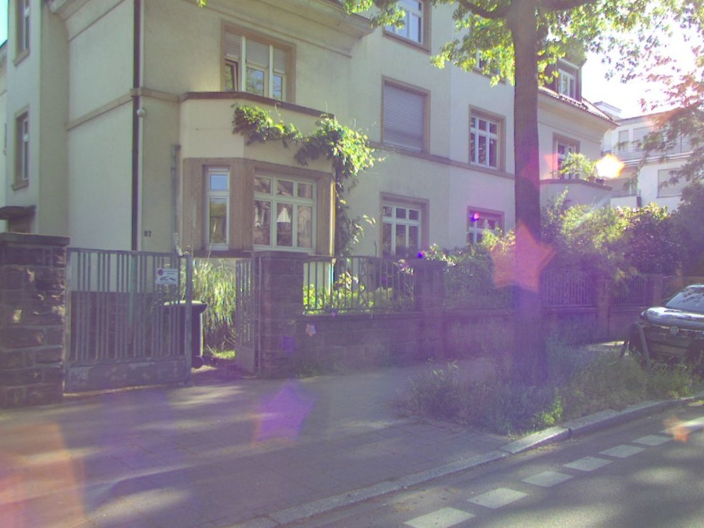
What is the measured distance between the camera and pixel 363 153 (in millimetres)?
15793

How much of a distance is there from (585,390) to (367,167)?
35.5ft

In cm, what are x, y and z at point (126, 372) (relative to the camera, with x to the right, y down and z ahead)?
(-280, 129, 792)

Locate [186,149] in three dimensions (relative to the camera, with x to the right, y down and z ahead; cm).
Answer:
(-347, -231, 1354)

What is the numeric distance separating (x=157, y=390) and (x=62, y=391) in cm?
109

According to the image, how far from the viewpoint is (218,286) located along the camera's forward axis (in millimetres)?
12064

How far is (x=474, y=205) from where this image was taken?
20841mm

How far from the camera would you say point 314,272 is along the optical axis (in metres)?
14.7

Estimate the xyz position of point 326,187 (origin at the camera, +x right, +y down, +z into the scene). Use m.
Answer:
(-0.60, -1.71, 14.94)

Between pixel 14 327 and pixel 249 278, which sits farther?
pixel 249 278

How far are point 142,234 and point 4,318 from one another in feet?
21.1

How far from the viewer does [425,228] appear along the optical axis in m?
19.3

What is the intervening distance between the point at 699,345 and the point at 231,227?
899cm

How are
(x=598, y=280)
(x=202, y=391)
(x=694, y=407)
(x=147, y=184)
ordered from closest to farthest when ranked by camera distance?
(x=202, y=391) → (x=694, y=407) → (x=147, y=184) → (x=598, y=280)

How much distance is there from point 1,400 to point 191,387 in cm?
210

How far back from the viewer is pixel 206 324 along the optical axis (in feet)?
38.7

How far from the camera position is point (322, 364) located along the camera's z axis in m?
9.82

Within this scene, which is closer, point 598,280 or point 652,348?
point 652,348

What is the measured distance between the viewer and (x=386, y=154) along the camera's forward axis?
1808 centimetres

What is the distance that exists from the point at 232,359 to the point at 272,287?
1.97 m

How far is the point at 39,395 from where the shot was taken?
6999 millimetres

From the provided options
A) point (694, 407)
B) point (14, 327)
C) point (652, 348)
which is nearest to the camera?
point (14, 327)

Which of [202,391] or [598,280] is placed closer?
[202,391]
